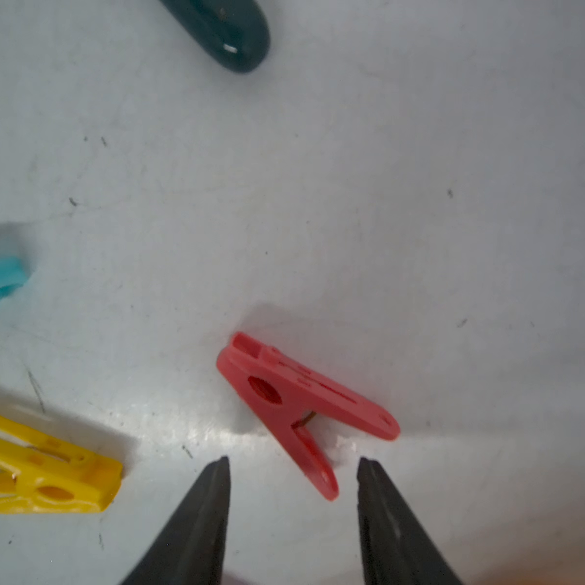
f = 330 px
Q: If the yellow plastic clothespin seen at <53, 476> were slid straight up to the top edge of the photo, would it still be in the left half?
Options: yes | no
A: yes
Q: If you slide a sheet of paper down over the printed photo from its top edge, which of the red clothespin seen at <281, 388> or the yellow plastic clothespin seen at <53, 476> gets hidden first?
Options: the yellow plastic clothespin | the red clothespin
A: the red clothespin
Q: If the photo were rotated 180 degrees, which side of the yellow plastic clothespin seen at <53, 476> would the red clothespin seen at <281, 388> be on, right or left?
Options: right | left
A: left
